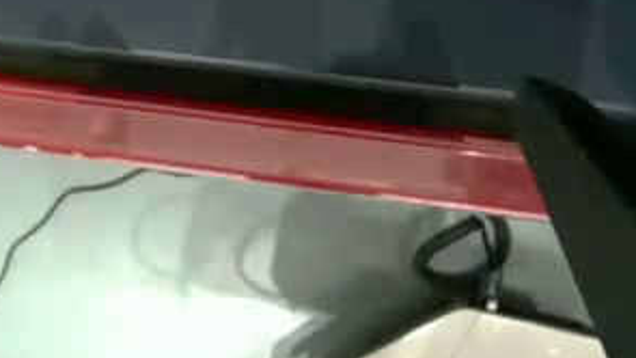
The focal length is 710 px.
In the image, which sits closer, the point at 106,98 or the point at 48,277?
the point at 106,98

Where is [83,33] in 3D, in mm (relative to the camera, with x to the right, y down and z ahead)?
(-59, -36, 169)

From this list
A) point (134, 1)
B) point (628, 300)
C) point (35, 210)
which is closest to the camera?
point (628, 300)

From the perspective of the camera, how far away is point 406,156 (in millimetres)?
183

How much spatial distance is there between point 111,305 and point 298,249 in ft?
1.011

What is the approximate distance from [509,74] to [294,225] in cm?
89.6

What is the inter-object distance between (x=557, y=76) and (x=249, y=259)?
3.042 ft

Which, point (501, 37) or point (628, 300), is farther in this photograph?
point (501, 37)

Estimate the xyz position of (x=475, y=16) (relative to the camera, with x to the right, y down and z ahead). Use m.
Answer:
(0.037, -0.039, 0.175)

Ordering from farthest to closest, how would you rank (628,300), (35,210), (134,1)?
1. (35,210)
2. (134,1)
3. (628,300)

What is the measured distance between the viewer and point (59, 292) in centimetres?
107.6

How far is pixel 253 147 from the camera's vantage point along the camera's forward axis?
0.188m

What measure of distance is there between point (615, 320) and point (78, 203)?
1.026 m

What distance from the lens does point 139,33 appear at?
0.556 feet

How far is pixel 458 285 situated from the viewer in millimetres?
1074

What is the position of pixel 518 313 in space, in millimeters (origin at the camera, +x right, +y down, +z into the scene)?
(223, 153, 875)

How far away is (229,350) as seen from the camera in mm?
1103

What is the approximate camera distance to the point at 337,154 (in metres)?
0.187

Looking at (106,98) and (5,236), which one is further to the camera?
(5,236)

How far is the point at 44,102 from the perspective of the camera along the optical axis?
0.173 meters

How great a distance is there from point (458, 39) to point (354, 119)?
0.031 metres

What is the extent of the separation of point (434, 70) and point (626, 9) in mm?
45

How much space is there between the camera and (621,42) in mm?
176
